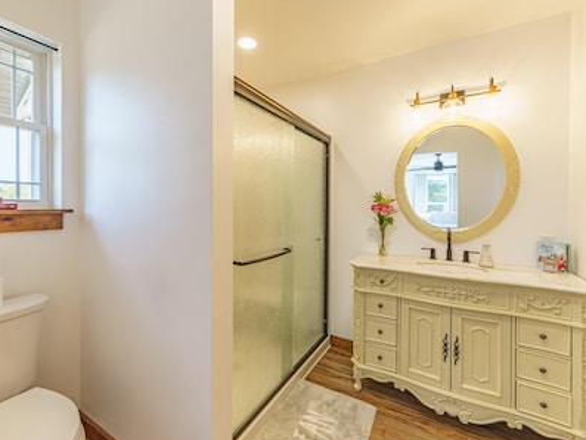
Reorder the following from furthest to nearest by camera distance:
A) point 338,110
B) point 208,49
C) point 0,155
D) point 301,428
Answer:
point 338,110 → point 301,428 → point 0,155 → point 208,49

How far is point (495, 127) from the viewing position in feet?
6.60

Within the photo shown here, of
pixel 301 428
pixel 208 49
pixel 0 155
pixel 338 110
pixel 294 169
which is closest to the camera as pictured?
pixel 208 49

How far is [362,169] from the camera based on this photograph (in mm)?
2434

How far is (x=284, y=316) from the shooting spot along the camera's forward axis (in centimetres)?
196

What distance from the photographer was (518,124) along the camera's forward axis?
77.6 inches

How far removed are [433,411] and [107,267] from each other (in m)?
2.03

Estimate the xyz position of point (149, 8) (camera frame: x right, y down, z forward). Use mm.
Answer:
(-620, -912, 1189)

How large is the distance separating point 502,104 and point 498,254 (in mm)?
1002

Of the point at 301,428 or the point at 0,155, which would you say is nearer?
the point at 0,155

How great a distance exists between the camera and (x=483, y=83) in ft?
6.69

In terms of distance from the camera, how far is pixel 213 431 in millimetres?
1113

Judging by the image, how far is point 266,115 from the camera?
64.5 inches

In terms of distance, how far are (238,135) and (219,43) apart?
424 mm

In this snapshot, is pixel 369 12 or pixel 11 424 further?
pixel 369 12

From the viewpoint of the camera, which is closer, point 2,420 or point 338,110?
point 2,420

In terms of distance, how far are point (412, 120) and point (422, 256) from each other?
102 centimetres

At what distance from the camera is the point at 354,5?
1.68 m

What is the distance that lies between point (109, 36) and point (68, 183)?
78 centimetres

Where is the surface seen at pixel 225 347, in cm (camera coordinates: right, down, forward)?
(-27, 49, 116)

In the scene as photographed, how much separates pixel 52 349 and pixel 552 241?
2.90m

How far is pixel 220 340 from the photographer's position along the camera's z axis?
3.71 ft

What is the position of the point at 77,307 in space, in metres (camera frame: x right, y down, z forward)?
(-1.19, 0.47, 1.57)
